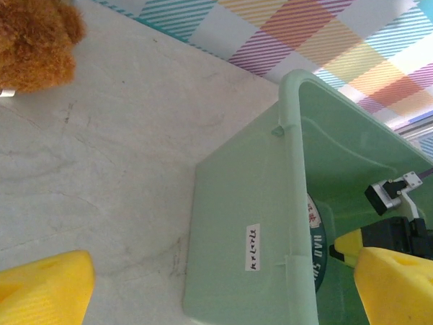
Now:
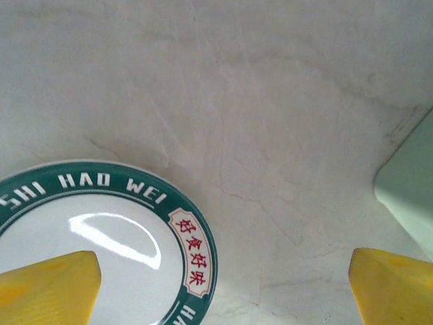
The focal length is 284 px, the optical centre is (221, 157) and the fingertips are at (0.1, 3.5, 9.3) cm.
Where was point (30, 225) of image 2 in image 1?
out of view
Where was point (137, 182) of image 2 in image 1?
out of view
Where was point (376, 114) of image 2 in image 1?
[151, 268]
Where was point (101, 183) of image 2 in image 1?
out of view
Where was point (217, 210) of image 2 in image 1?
out of view
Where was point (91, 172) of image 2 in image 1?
out of view
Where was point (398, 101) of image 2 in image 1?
[162, 247]
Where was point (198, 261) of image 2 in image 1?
out of view
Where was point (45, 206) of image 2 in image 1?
out of view
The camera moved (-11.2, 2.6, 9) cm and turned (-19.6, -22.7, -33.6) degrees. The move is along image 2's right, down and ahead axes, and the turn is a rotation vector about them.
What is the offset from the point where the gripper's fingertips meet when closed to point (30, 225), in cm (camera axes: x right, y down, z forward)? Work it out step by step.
Match in image 1: out of view, so can't triangulate
Depth ≈ 18.1 cm
Right of the camera = (x - centre x) * depth / focal length = (30 - 221) * 18.1 / 284 = -12.2 cm
Down from the camera = (y - centre y) * depth / focal length = (225 - 157) * 18.1 / 284 = 4.3 cm
Offset = (right, down, depth) - fingertips = (-12.2, 4.3, 18.1) - (0.1, 3.5, 9.3) = (-12.3, 0.8, 8.8) cm
Between the fingers? no
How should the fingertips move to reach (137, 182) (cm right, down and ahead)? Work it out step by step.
Match in image 1: out of view, so can't triangulate
Depth ≈ 18.8 cm
Right of the camera = (x - centre x) * depth / focal length = (137 - 221) * 18.8 / 284 = -5.6 cm
Down from the camera = (y - centre y) * depth / focal length = (182 - 157) * 18.8 / 284 = 1.7 cm
Offset = (right, down, depth) - fingertips = (-5.6, 1.7, 18.8) - (0.1, 3.5, 9.3) = (-5.7, -1.8, 9.5) cm
Between the fingers? no
